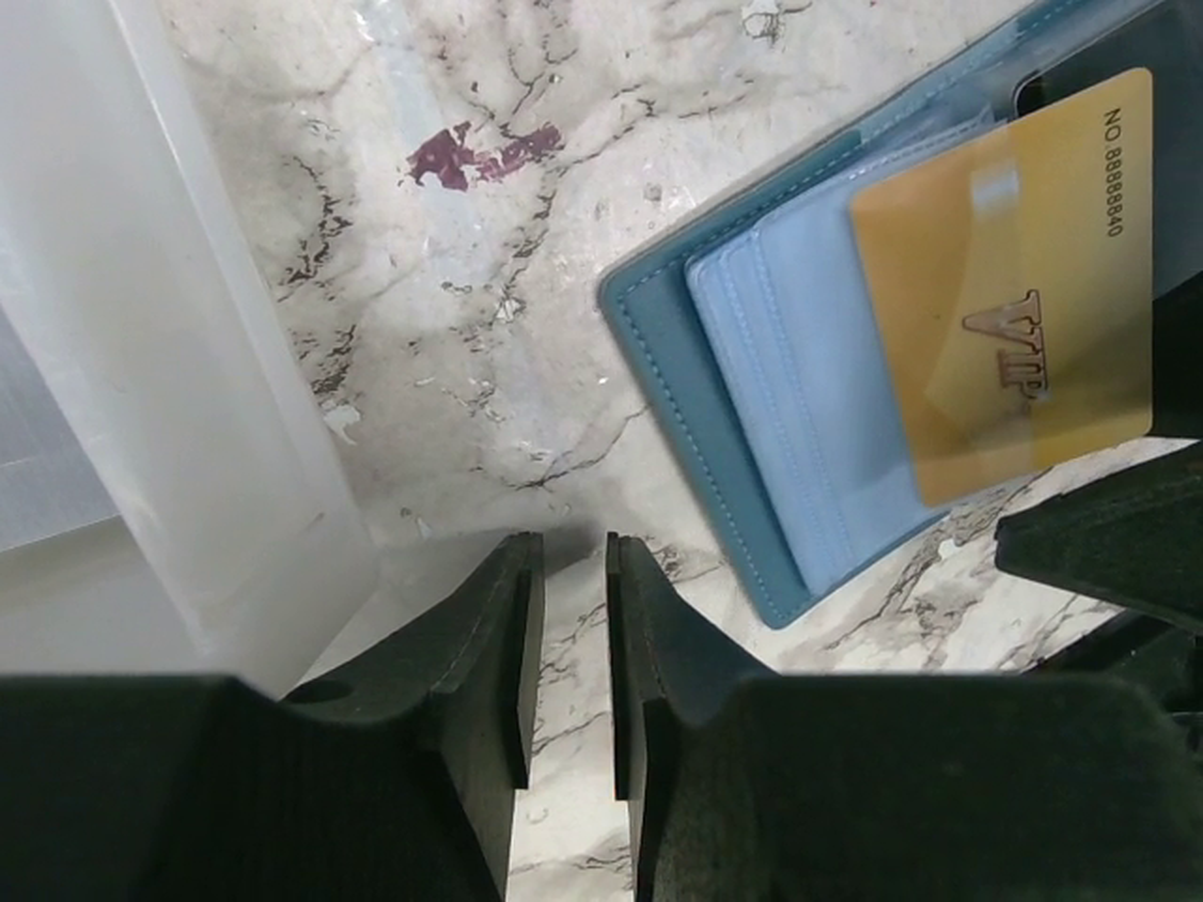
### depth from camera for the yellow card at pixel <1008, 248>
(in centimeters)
The depth is 14.2 centimeters.

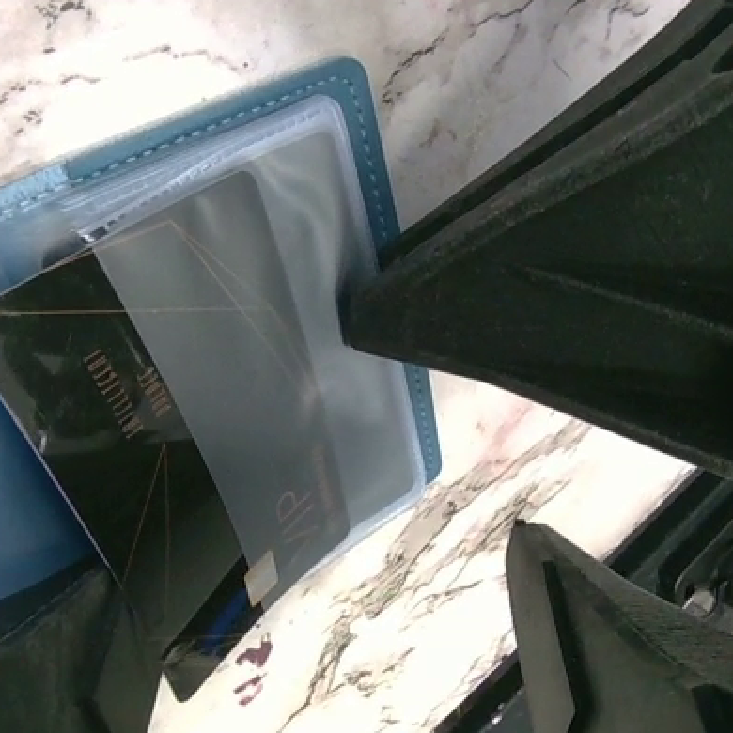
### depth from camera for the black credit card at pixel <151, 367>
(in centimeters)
The depth is 12.1 centimeters.

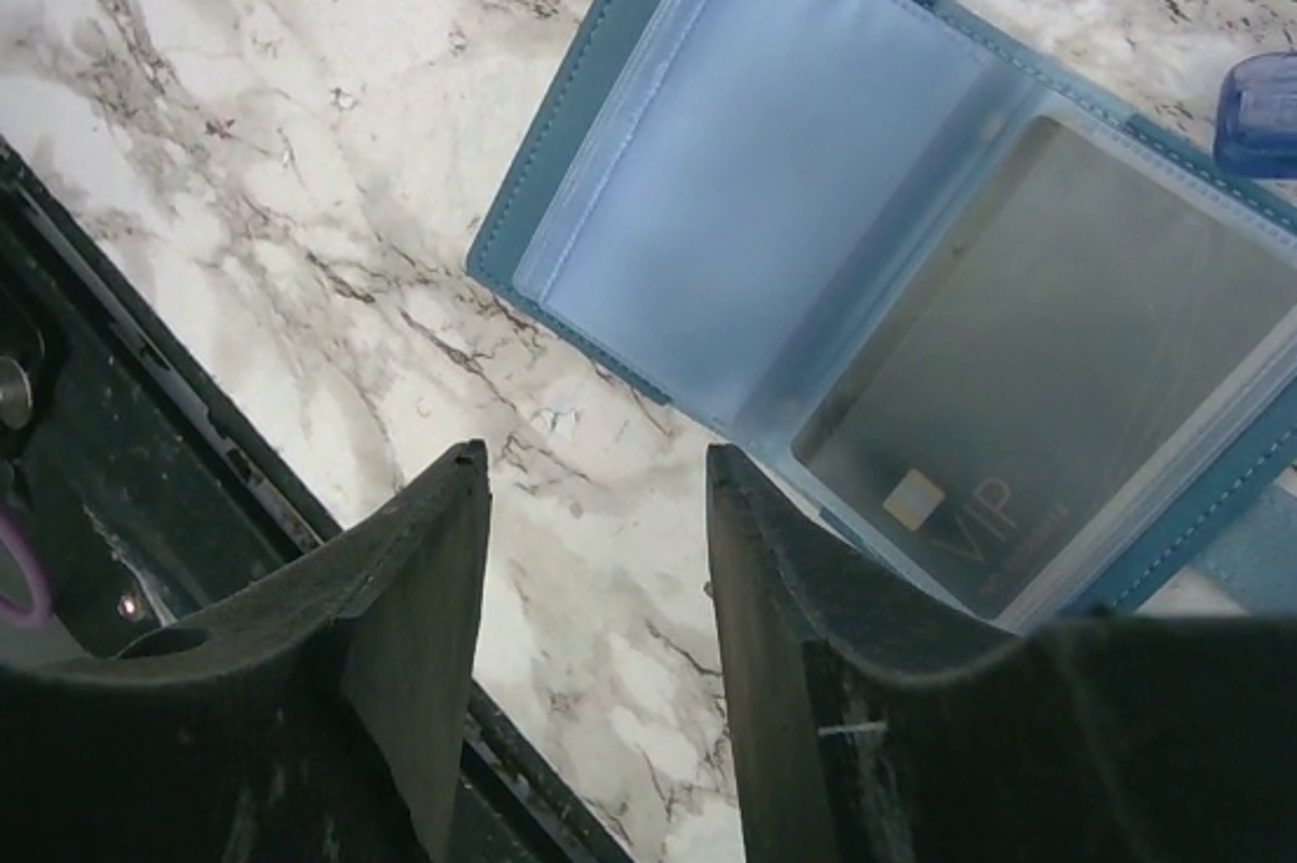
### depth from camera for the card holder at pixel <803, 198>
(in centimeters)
The depth is 18.5 centimeters.

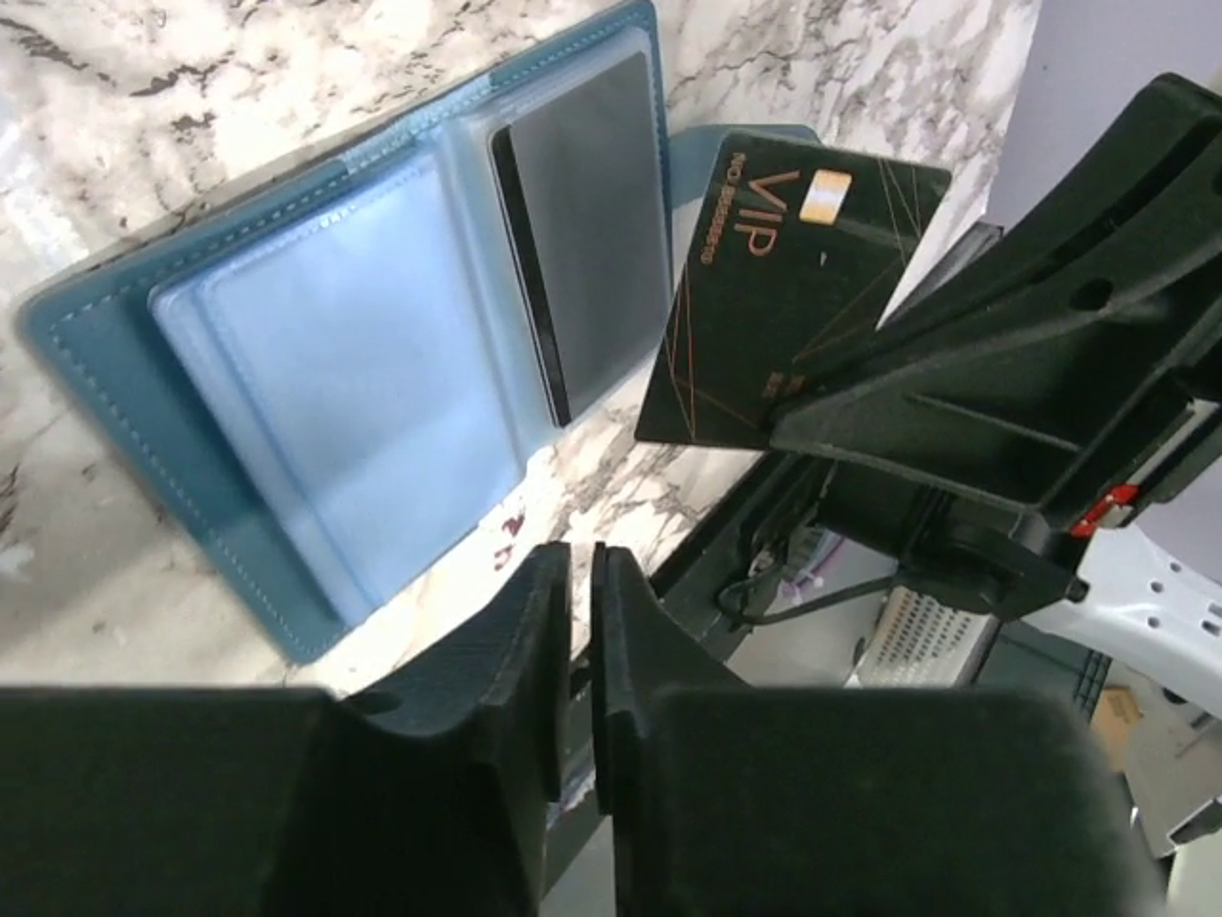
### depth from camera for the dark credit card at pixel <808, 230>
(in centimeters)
The depth is 16.8 centimeters.

